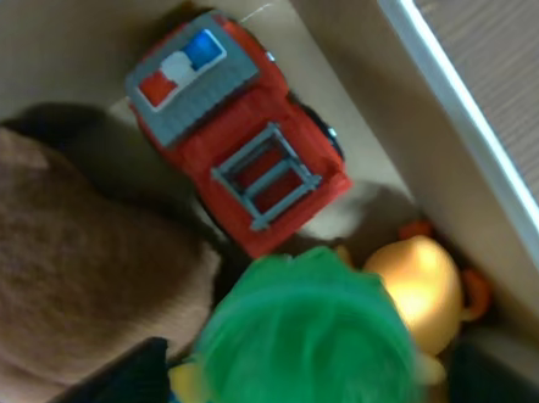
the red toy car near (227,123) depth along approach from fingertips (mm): 61
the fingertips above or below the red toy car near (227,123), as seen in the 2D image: below
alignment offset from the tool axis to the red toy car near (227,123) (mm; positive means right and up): [-24, 43]
